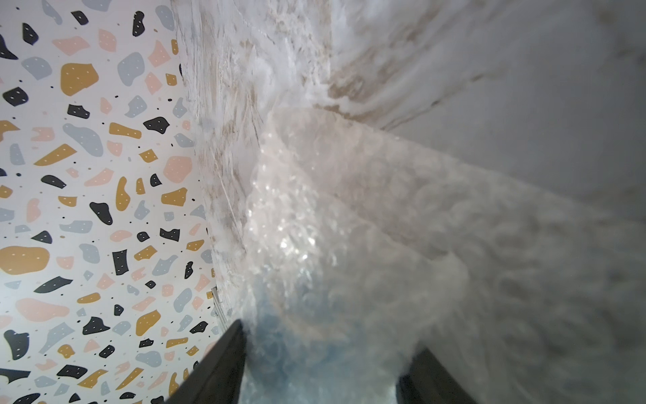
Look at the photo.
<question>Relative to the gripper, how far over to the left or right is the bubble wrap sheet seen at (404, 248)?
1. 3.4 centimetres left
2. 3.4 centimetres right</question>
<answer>2. 3.4 centimetres right</answer>
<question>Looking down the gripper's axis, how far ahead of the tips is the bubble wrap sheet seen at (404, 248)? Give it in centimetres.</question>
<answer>1.1 centimetres.</answer>
